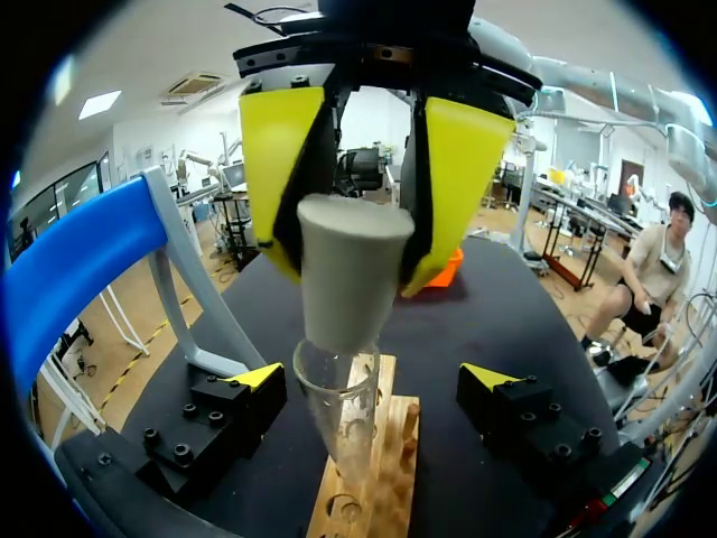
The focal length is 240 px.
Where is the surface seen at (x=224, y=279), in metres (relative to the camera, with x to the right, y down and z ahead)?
(-1.360, -0.007, 1.938)

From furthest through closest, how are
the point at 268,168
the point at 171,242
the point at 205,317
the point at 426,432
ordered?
the point at 205,317 → the point at 426,432 → the point at 171,242 → the point at 268,168

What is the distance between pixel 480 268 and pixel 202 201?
5.270 metres

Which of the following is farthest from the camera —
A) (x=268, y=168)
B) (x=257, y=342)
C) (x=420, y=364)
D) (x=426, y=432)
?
(x=257, y=342)

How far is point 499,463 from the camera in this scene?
165mm

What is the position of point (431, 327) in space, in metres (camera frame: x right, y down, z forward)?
(0.095, 0.073, 0.352)

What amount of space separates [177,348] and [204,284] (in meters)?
0.237

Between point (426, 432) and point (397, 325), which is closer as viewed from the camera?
point (426, 432)

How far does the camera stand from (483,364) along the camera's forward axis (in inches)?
11.16

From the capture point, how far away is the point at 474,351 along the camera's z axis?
0.306 m

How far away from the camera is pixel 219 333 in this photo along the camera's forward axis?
336mm

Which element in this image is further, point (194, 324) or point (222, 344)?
point (194, 324)

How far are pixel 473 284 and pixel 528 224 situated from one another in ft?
12.183

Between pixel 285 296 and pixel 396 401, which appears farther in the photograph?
pixel 285 296

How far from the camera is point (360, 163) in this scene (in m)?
2.855

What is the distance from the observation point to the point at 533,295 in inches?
16.13

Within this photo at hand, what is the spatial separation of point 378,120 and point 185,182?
12.636ft

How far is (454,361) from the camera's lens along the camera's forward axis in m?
0.294

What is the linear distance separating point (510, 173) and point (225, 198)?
4739mm

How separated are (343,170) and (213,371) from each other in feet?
7.655

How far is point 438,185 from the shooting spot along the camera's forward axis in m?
0.069

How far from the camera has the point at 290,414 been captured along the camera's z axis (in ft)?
0.761

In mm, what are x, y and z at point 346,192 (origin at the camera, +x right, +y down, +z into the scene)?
(-228, -878, 2252)
